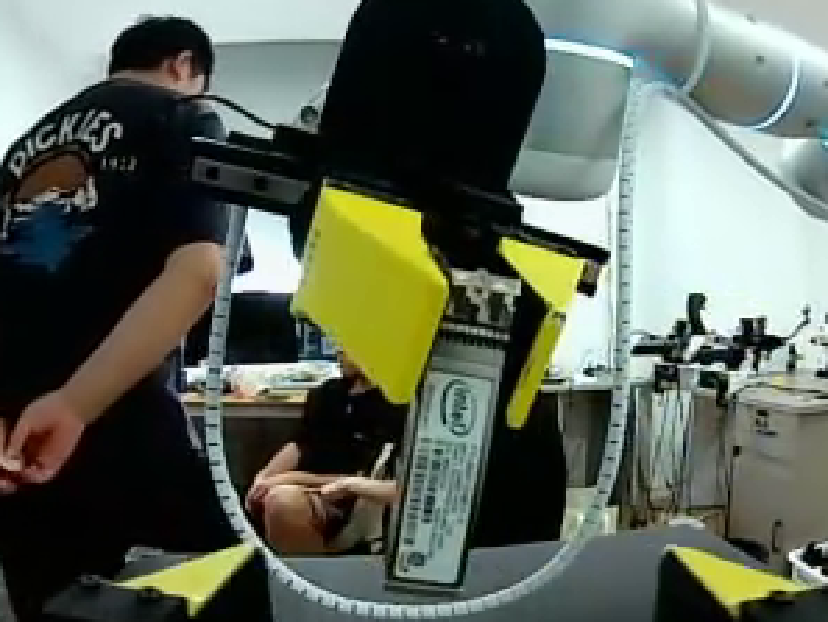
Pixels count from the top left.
Q1. Give your best guess for how wide the white label seen at 453,400 is. [millimeters] No need to be exact. Format: JSON
A1. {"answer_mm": 12}

